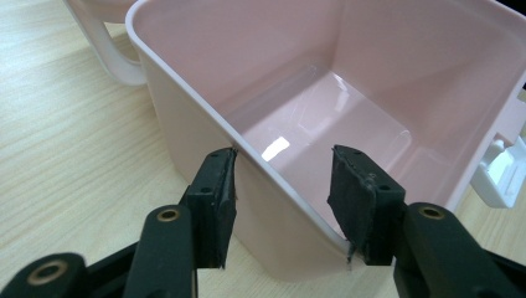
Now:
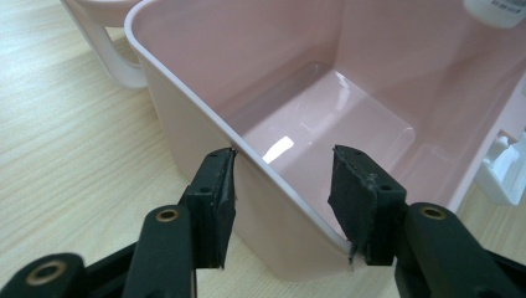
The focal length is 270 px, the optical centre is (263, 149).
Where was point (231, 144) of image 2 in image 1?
[232, 144]
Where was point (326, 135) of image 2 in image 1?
[324, 137]
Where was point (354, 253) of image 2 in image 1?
[352, 253]
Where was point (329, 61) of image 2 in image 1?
[327, 63]
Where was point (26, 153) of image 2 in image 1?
[21, 151]
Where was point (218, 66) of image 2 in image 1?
[218, 66]
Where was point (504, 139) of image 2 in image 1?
[500, 143]
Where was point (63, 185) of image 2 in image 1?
[59, 184]
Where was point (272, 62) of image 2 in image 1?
[271, 63]
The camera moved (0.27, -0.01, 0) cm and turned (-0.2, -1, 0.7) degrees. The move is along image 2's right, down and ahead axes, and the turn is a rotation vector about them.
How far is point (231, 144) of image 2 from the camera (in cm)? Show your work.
Match in image 1: (232, 144)
Lens distortion: small
Corrected for the turn = (232, 144) rotated by (0.2, 1, -0.7) degrees = (237, 143)
Disparity in x = 237 - 231 = 6 px, too small to triangulate
Depth ≈ 9.6 cm
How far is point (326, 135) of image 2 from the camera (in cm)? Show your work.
Match in image 1: (324, 137)
Lens distortion: small
Corrected for the turn = (324, 137) rotated by (0.2, 1, -0.7) degrees = (329, 135)
Disparity in x = 329 - 326 = 3 px, too small to triangulate
Depth ≈ 25.6 cm
